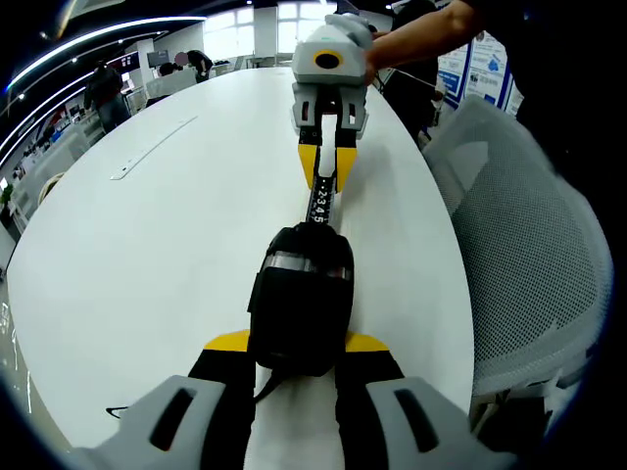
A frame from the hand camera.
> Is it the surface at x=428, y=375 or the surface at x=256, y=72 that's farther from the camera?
The surface at x=256, y=72
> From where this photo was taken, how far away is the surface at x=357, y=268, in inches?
About 7.5 inches
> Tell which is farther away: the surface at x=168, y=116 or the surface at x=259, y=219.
The surface at x=168, y=116
